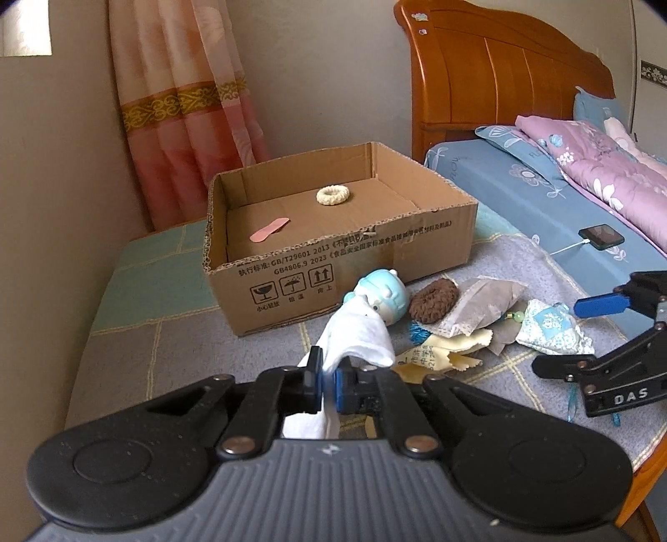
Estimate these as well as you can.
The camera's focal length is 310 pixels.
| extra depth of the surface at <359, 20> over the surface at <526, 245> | 50.6 cm |
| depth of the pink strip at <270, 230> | 36.7 cm |
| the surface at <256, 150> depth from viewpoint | 78.5 cm |
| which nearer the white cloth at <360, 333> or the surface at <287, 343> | The white cloth at <360, 333> |
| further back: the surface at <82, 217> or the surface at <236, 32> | The surface at <236, 32> |
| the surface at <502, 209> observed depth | 74.1 cm |
